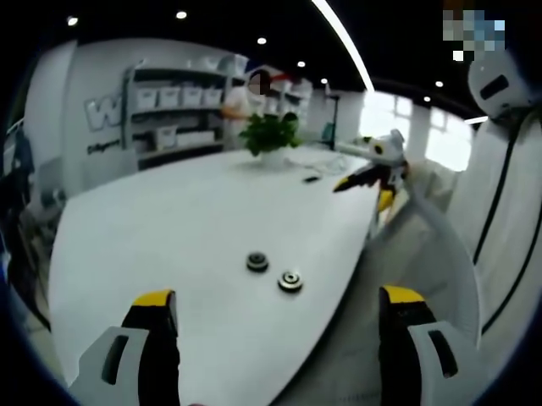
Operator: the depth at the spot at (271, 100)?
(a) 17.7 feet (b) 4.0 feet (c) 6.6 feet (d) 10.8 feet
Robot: (d)
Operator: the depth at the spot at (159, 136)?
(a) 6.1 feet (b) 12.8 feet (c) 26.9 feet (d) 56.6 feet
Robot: (a)
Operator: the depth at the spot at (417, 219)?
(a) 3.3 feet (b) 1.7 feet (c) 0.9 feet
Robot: (c)
